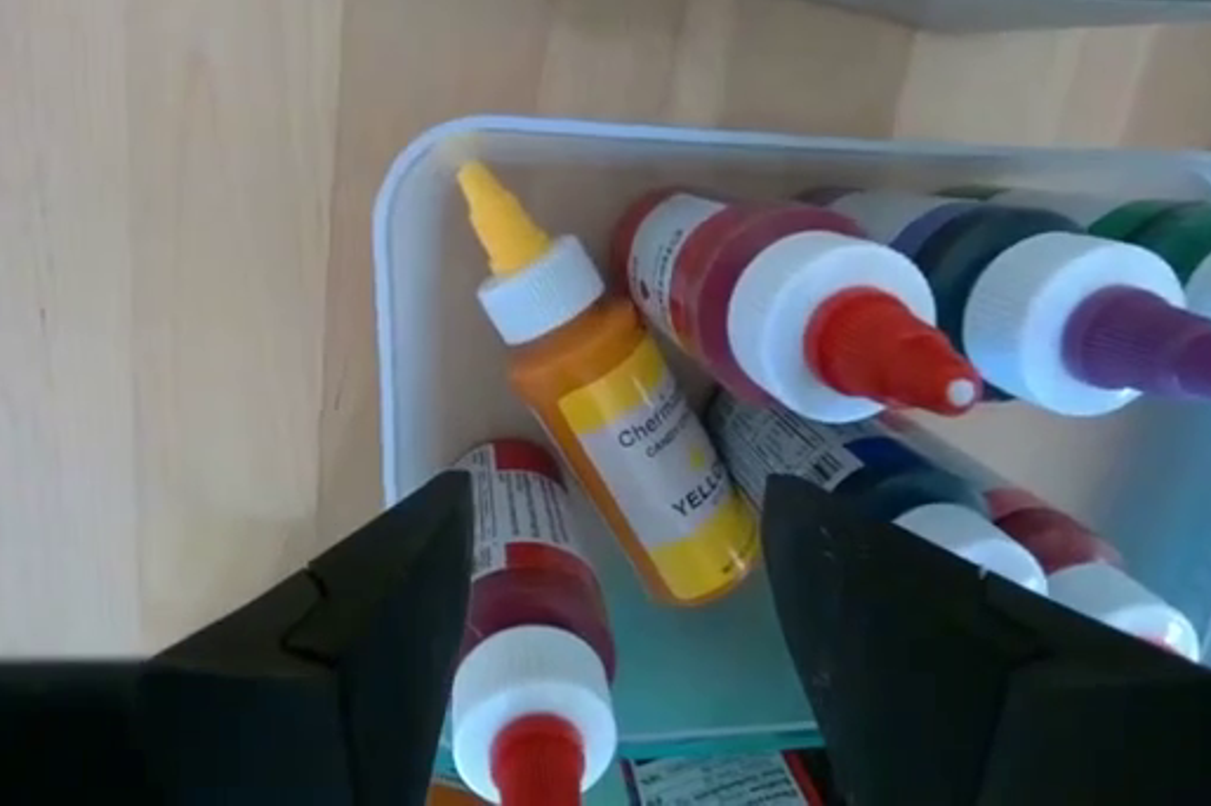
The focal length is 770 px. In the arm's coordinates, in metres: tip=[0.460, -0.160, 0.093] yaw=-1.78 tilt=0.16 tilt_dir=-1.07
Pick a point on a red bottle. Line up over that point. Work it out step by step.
Red bottle: at (535, 724)
Going straight down, the gripper lands at: (566, 383)
Gap right in the picture ≈ -0.013 m
Gap up in the picture ≈ -0.040 m
Picture right, in the arm's axes = (cos(yaw), sin(yaw)) = (cos(-1.78), sin(-1.78)) = (-0.208, -0.978)
Picture up, in the arm's axes = (-sin(yaw), cos(yaw)) = (0.978, -0.208)
Move = gap right * picture right + gap up * picture up = -0.013 * (-0.208, -0.978) + (-0.040) * (0.978, -0.208) = (-0.036, 0.021) m
Target = tip + move = (0.460, -0.160) + (-0.036, 0.021) = (0.424, -0.139) m
Length of the move = sqrt((-0.036)^2 + 0.021^2) = 0.042 m
Lined up already (within 0.02 m)? 0.042 >= 0.02, so no
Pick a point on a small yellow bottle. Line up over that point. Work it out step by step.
Small yellow bottle: at (597, 385)
Going straight down, the gripper lands at: (566, 383)
Gap right in the picture ≈ 0.007 m
Gap up in the picture ≈ -0.001 m
Picture right, in the arm's axes = (cos(yaw), sin(yaw)) = (cos(-1.78), sin(-1.78)) = (-0.208, -0.978)
Picture up, in the arm's axes = (-sin(yaw), cos(yaw)) = (0.978, -0.208)
Move = gap right * picture right + gap up * picture up = 0.007 * (-0.208, -0.978) + (-0.001) * (0.978, -0.208) = (-0.002, -0.007) m
Target = tip + move = (0.460, -0.160) + (-0.002, -0.007) = (0.458, -0.167) m
Length of the move = sqrt((-0.002)^2 + (-0.007)^2) = 0.007 m
Lined up already (within 0.02 m)? 0.007 < 0.02, so yes
